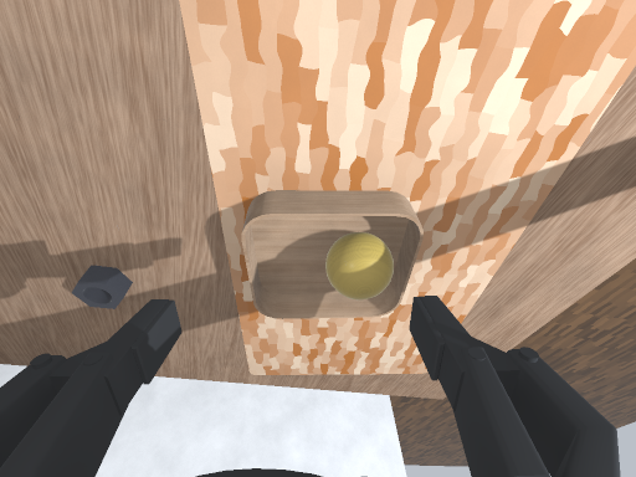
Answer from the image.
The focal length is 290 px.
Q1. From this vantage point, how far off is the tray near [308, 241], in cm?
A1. 26.0 centimetres, roughly.

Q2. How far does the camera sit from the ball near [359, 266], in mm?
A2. Estimated at 213 millimetres.

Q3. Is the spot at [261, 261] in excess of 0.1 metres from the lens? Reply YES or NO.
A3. YES

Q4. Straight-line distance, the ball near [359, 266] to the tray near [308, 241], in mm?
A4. 63 millimetres or so.

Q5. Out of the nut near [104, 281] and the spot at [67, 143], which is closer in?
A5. The spot at [67, 143] is closer.

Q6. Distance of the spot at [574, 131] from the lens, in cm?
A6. Estimated at 20.6 centimetres.

